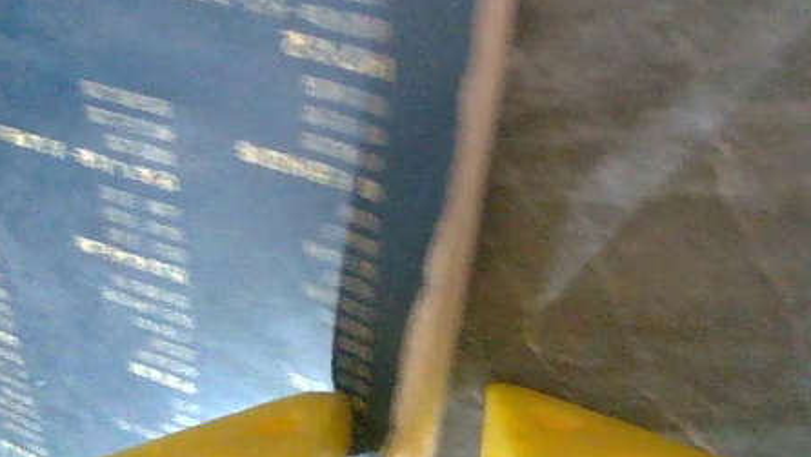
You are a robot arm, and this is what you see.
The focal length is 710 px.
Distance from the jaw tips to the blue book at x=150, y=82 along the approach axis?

Close to 1.6 centimeters.

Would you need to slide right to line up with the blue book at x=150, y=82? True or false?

false

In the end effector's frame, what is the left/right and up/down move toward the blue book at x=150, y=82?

Go 3.3 centimeters left and 4.1 centimeters up.

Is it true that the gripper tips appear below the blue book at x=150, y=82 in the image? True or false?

True.

